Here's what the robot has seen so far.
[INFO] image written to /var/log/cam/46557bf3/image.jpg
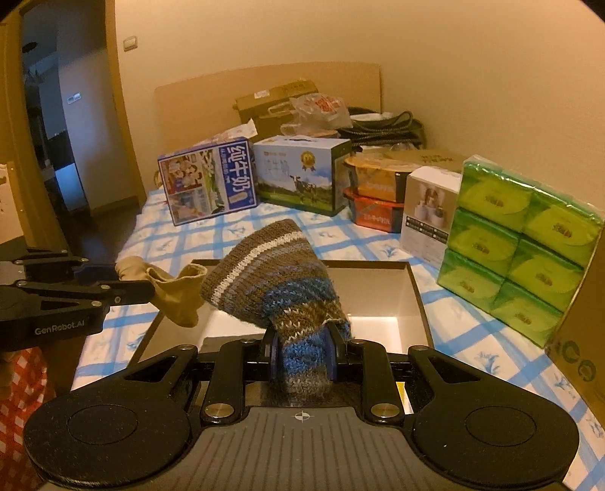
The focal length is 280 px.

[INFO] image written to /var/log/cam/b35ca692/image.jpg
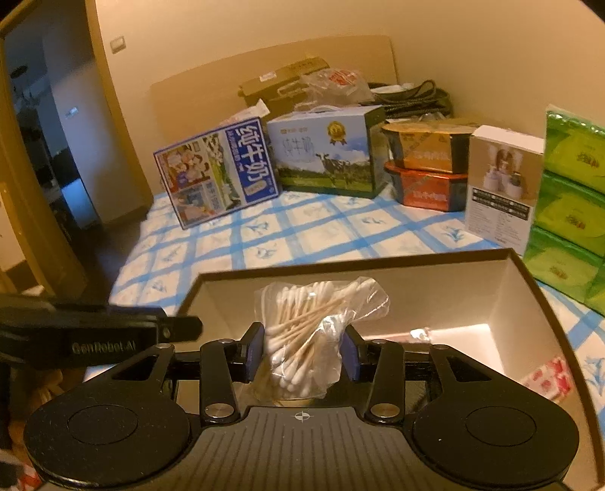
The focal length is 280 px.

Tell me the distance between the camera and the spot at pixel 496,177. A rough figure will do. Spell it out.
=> thirty-five centimetres
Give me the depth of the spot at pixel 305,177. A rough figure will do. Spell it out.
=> sixty-nine centimetres
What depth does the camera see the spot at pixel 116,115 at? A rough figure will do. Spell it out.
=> one hundred thirteen centimetres
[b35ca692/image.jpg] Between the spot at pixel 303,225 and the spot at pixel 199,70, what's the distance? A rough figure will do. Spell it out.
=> one hundred ten centimetres
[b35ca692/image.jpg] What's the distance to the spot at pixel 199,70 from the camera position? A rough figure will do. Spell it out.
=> one hundred eight centimetres
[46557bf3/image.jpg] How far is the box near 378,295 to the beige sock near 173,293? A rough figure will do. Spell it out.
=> thirty-one centimetres
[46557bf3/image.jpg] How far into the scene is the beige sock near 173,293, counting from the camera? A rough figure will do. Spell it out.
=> twenty-three centimetres
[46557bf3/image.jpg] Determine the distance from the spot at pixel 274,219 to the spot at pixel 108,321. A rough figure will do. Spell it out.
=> fifty-two centimetres
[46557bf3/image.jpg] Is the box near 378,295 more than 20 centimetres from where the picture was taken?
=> yes
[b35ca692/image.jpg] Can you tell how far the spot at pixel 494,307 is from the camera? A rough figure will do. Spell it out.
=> twenty-seven centimetres
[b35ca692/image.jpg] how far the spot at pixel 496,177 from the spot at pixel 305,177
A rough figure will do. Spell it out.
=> forty-six centimetres
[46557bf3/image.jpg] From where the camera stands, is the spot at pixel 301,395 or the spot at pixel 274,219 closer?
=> the spot at pixel 301,395
